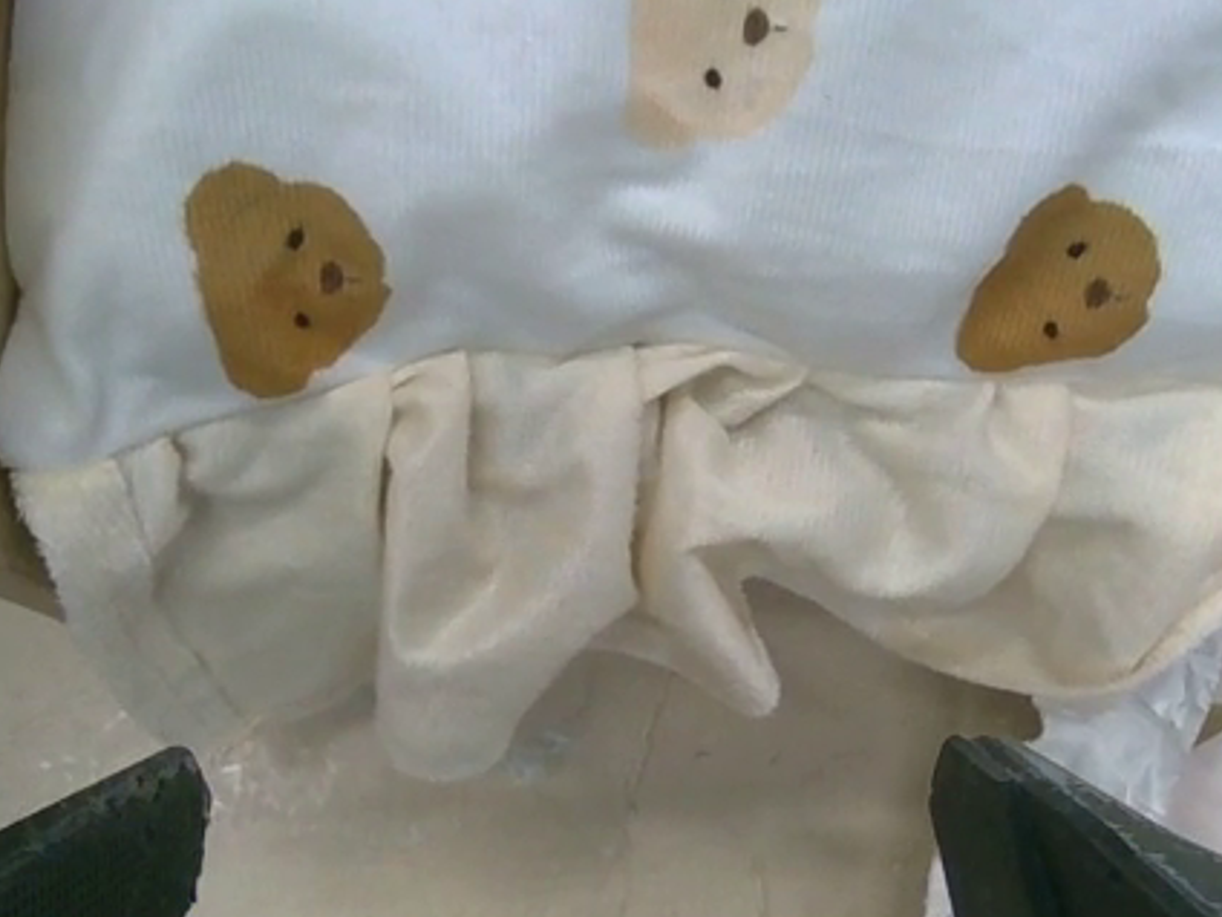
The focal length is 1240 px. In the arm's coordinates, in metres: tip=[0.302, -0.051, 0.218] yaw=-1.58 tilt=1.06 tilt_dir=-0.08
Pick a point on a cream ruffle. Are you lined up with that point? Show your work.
Cream ruffle: at (471, 517)
Where the gripper would land if lowered straight down: (524, 799)
Offset right in the picture ~ -0.016 m
Offset up in the picture ~ 0.047 m
Picture right, in the arm's axes = (cos(yaw), sin(yaw)) = (cos(-1.58), sin(-1.58)) = (-0.009, -1.000)
Picture up, in the arm's axes = (-sin(yaw), cos(yaw)) = (1.000, -0.009)
Move = offset right * picture right + offset up * picture up = -0.016 * (-0.009, -1.000) + 0.047 * (1.000, -0.009) = (0.047, 0.016) m
Goal = tip + move = (0.302, -0.051) + (0.047, 0.016) = (0.349, -0.035) m
Length of the move = sqrt(0.047**2 + 0.016**2) = 0.050 m
Lined up (within 0.02 m)? 0.050 >= 0.02, so no
